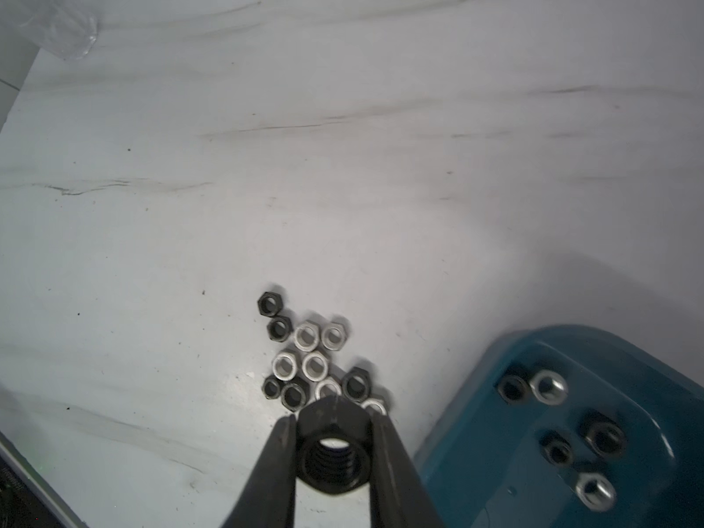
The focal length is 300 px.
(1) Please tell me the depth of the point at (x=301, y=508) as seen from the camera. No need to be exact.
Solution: 26 cm
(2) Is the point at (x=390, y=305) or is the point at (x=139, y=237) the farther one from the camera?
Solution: the point at (x=139, y=237)
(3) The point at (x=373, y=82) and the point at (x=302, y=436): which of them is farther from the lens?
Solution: the point at (x=373, y=82)
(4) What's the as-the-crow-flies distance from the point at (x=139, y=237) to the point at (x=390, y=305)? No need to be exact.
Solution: 27 cm
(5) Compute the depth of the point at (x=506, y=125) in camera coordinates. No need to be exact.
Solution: 26 cm
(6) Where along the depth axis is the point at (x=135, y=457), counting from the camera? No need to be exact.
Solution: 28 cm
